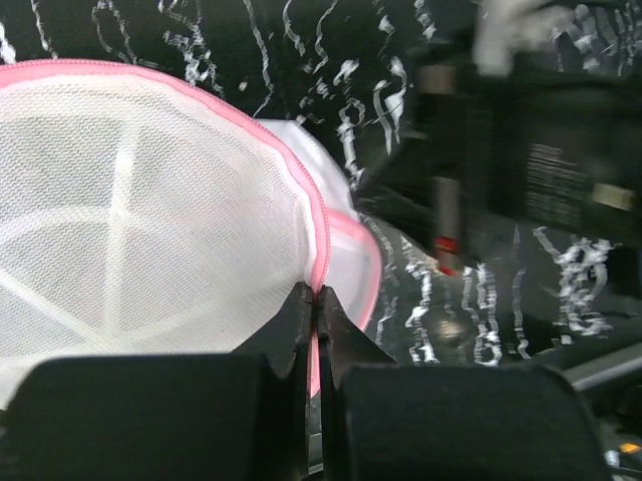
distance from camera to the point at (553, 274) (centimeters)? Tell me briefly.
Looks like 36.9 cm.

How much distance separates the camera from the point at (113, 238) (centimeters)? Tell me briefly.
About 13.5 cm.

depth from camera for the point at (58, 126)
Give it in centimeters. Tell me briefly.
12.3 cm from the camera.

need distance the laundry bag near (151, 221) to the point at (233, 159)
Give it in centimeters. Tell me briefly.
They're about 3.6 cm apart.

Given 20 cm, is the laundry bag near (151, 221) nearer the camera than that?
Yes

